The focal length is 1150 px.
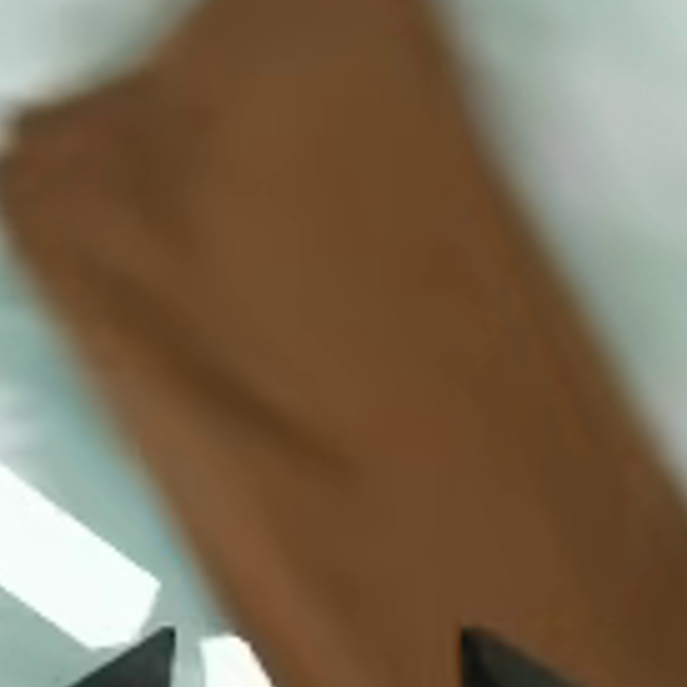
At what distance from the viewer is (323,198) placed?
1.257ft

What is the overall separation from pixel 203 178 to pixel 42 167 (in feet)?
0.25

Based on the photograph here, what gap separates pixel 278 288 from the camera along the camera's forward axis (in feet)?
1.30

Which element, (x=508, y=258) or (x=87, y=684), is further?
(x=508, y=258)

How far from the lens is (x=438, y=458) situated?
0.37 m

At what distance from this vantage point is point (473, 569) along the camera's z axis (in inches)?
14.46

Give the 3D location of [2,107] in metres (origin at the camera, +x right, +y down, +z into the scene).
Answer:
(-0.133, -0.092, 0.454)

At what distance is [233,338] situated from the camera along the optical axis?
40.5cm

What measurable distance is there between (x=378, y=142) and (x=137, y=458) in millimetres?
153

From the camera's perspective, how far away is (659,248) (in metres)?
0.33

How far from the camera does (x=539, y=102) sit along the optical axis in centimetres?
34.2

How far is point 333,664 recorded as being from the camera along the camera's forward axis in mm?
395

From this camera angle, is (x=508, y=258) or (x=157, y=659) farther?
(x=508, y=258)

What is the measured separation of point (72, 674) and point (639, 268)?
0.957ft

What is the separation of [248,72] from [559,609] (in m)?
0.20

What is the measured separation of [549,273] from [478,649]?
0.594 feet

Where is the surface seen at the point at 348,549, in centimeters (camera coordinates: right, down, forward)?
(0.2, 7.0, 38.9)

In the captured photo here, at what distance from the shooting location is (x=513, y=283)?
351 mm

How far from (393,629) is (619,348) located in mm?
124

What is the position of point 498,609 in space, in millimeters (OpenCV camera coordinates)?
(50, 85, 364)
